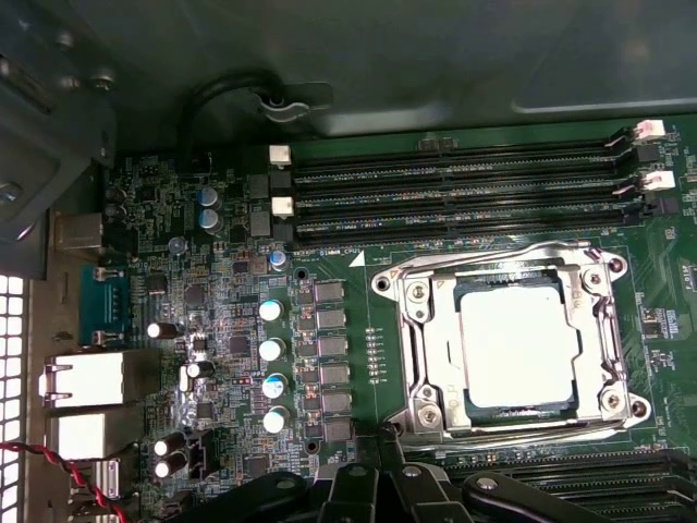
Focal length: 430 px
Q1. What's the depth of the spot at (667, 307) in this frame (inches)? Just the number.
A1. 6.7

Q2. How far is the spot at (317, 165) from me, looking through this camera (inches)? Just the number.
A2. 7.0

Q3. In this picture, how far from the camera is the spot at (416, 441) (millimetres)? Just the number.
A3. 162

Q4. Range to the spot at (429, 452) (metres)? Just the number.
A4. 0.161

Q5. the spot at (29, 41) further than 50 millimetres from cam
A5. Yes

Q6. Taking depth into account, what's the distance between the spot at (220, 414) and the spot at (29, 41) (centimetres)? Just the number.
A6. 13.1

